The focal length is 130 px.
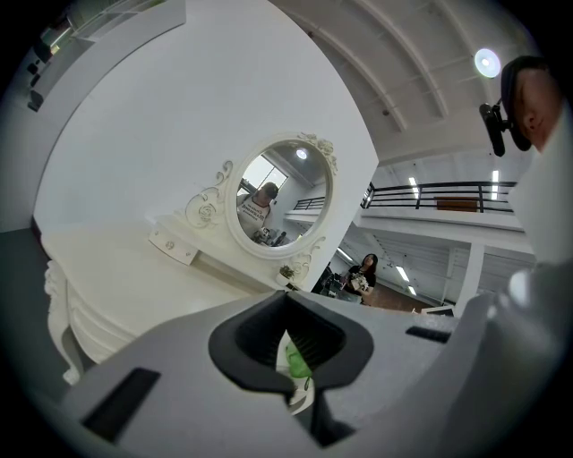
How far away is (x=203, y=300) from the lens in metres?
0.305

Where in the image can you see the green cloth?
[296, 362]

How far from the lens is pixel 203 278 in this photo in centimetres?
39.8

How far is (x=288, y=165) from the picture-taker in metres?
0.666

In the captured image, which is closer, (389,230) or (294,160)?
(294,160)

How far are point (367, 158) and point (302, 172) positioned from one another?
0.613 meters

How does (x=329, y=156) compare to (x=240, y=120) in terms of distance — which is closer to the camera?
(x=240, y=120)

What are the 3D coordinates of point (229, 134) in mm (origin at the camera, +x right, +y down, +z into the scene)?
(-243, -400, 496)

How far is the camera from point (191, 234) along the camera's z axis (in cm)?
47.3

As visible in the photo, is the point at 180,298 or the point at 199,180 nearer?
the point at 180,298

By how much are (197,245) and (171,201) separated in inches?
9.06

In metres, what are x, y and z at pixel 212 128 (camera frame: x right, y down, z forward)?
(-0.316, -0.426, 0.467)

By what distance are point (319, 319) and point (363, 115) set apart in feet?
18.197

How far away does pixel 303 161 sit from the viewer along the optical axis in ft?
2.265

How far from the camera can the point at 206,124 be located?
45.6cm

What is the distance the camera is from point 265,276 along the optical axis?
597mm

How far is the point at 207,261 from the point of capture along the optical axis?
0.510 m

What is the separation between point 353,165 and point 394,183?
176.29 inches
